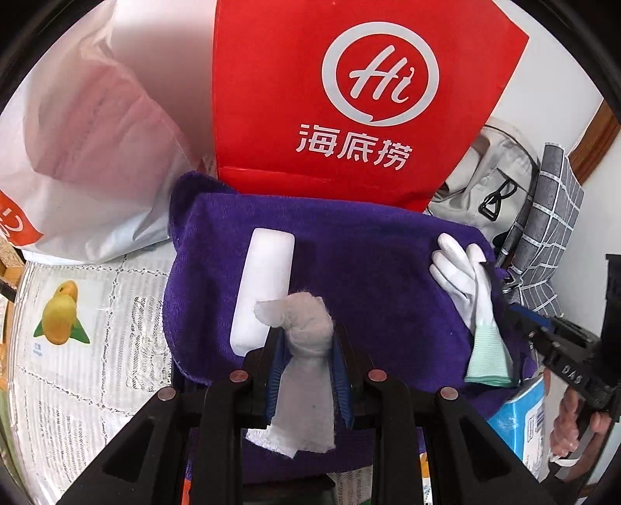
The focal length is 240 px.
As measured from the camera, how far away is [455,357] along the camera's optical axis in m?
0.192

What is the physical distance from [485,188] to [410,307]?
182 millimetres

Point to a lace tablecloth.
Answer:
[89,350]

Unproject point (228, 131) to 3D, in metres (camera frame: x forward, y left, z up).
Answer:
(0.152, 0.059, 0.104)

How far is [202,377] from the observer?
125 mm

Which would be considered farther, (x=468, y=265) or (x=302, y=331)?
(x=468, y=265)

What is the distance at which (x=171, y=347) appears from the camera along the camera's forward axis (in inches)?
4.77

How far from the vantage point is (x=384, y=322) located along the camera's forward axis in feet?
0.646

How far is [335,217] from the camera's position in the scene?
21.3 centimetres

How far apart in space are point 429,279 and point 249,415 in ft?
0.737

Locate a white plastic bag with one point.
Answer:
[77, 155]

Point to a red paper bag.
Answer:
[349, 97]

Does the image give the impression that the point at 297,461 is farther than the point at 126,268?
No

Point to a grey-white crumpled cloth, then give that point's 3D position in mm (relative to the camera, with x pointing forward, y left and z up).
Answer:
[306, 350], at (120, 0, -42)

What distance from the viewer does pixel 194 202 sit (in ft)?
0.581

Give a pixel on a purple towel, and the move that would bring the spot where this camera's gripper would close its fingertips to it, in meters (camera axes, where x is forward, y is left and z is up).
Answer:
(360, 256), offset (0.093, -0.052, 0.048)

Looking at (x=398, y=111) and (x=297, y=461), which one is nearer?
(x=297, y=461)

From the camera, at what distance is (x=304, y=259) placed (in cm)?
20.9

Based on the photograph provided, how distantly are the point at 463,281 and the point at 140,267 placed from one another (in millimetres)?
304

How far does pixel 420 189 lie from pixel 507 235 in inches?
6.71

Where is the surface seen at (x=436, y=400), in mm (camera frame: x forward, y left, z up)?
(61, -43, -43)

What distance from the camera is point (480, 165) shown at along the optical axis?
20.1cm

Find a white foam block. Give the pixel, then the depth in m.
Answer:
(264,288), 0.136 m
